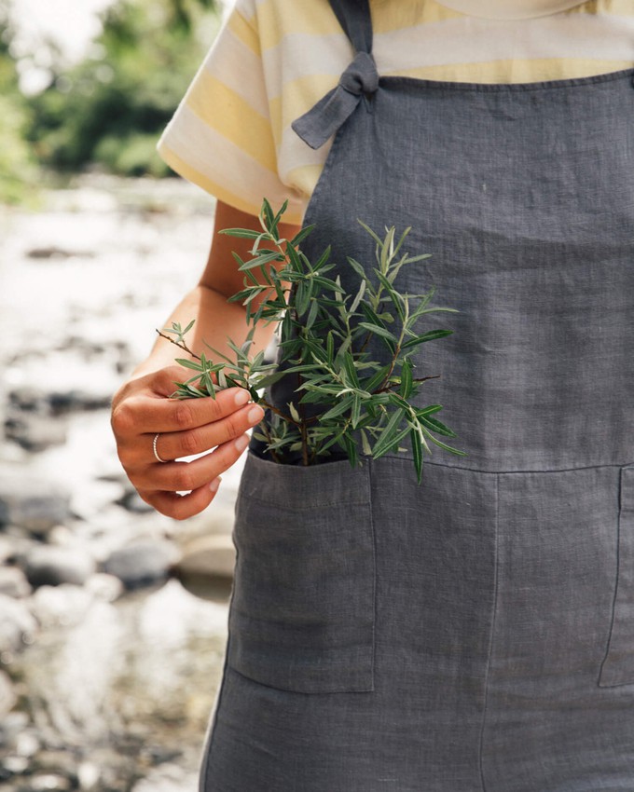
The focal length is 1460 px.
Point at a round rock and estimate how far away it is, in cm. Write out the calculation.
Position in the image: (142, 563)
Edges: (104, 571), (178, 553)
Apparent size = √((178 - 104)² + (571 - 553)²) = 76 px
Actual size ≈ 14.1 cm
Depth = focal length · actual size / apparent size = 1460 · 14.1 / 76 = 270.9 cm
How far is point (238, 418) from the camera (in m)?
0.933
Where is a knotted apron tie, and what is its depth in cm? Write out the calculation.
Position in the image: (338, 102)
Edges: (304, 142), (374, 62)
Apparent size = √((374 - 304)² + (142 - 62)²) = 106 px
Actual size ≈ 7.1 cm
Depth = focal length · actual size / apparent size = 1460 · 7.1 / 106 = 97.8 cm
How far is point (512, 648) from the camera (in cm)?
97.5
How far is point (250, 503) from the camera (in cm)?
101.2
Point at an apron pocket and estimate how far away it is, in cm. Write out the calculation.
Position in the image: (304, 578)
Edges: (302, 468), (306, 691)
Apparent size = √((306 - 302)² + (691 - 468)²) = 223 px
Actual size ≈ 15.1 cm
Depth = focal length · actual size / apparent size = 1460 · 15.1 / 223 = 98.9 cm
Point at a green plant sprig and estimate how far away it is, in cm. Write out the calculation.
Position in the image: (327, 350)
Edges: (224, 230), (461, 454)
Apparent size = √((461 - 224)² + (454 - 230)²) = 326 px
Actual size ≈ 20.4 cm
Depth = focal length · actual size / apparent size = 1460 · 20.4 / 326 = 91.4 cm
